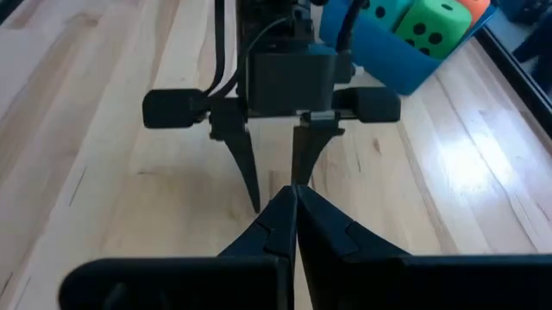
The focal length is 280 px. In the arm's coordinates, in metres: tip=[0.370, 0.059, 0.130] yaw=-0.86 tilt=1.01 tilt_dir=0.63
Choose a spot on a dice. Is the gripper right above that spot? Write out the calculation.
Dice: at (435, 22)
Spot straight below the gripper: (265, 284)
Offset right in the image: about 0.216 m
Offset up in the image: about 0.313 m
Image right, in the arm's axes = (cos(yaw), sin(yaw)) = (cos(-0.86), sin(-0.86)) = (0.652, -0.758)
Image up, in the arm's axes = (-sin(yaw), cos(yaw)) = (0.758, 0.652)
Move = offset right * image right + offset up * image up = 0.216 * (0.652, -0.758) + 0.313 * (0.758, 0.652) = (0.378, 0.040) m
New position = tip + move = (0.370, 0.059) + (0.378, 0.040) = (0.748, 0.099) m
Length of the move = sqrt(0.378^2 + 0.040^2) = 0.380 m
Lined up (within 0.02 m)? 0.380 >= 0.02, so no
